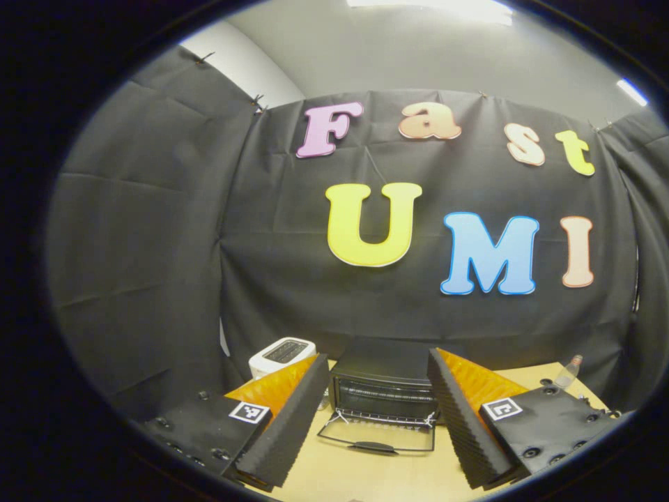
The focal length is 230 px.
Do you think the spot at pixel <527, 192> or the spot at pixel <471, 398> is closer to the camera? The spot at pixel <471, 398>
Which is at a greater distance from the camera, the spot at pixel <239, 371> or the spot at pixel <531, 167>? The spot at pixel <239, 371>
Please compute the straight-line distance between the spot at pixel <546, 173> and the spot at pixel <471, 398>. About 957mm
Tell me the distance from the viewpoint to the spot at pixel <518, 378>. About 458mm
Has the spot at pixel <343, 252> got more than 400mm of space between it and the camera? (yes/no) Yes
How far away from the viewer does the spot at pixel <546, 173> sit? About 508mm
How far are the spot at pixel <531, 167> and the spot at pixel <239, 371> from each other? About 1717mm
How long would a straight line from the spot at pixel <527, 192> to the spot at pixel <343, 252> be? About 736mm
